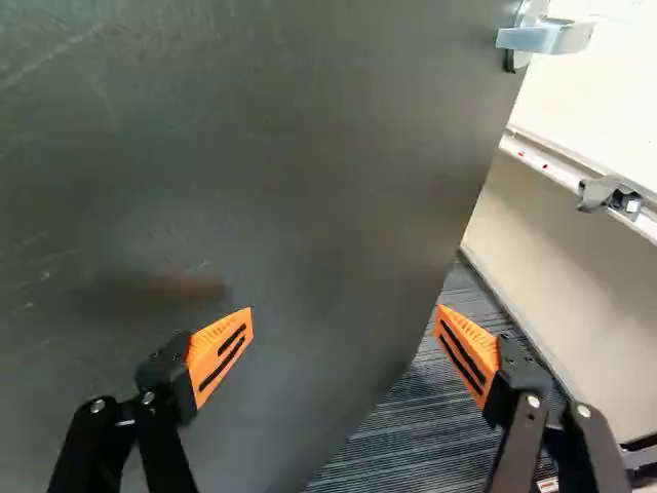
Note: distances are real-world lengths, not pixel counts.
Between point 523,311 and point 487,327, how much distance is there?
16.6 centimetres

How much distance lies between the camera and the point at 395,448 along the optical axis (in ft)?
2.603

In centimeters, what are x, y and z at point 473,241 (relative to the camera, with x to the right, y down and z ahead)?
(76.9, -9.6, 137.7)

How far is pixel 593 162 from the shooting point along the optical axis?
64.6cm

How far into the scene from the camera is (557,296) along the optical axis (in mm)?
918

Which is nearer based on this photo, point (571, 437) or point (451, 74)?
point (571, 437)

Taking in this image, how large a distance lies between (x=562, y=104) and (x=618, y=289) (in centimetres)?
58.4

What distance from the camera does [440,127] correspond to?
26.9cm

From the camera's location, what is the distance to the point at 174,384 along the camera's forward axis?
0.361 ft

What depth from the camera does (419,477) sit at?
0.736m

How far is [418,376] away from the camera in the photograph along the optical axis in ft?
3.137

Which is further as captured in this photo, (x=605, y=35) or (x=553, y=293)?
(x=553, y=293)

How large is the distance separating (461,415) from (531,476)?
3.221 feet

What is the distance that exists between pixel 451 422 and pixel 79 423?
3.359ft

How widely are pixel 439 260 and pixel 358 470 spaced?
27.96 inches

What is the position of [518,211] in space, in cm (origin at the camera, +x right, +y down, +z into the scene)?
(80.7, -21.3, 108.1)

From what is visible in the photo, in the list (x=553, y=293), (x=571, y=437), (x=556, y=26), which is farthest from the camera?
(x=553, y=293)

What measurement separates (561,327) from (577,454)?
3.692ft

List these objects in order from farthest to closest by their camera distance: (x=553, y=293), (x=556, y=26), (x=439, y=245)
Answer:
(x=553, y=293) → (x=439, y=245) → (x=556, y=26)

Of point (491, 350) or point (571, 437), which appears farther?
point (491, 350)

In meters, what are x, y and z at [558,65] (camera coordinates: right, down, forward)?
(0.662, -0.579, 0.704)

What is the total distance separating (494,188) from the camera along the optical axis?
1233 mm

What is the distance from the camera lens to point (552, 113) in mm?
745
